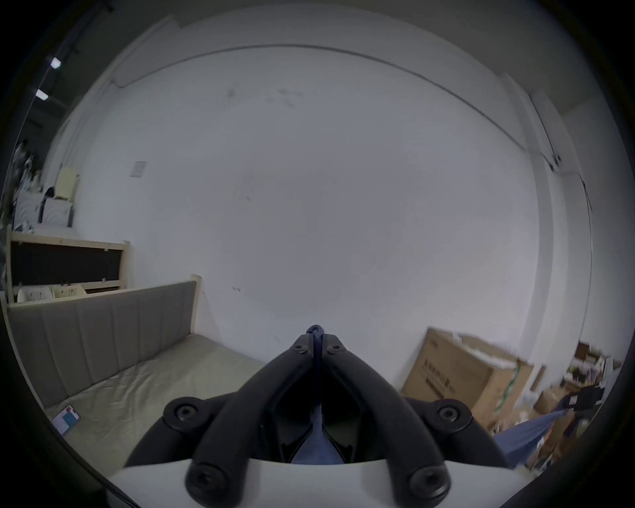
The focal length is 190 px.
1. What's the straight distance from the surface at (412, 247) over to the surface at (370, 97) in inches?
about 46.0 inches
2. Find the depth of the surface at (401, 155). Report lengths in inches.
about 41.4 inches
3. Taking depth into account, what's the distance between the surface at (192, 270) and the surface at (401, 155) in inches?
about 62.2 inches
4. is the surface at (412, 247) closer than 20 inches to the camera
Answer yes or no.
no
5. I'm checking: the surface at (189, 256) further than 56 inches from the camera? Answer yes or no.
no
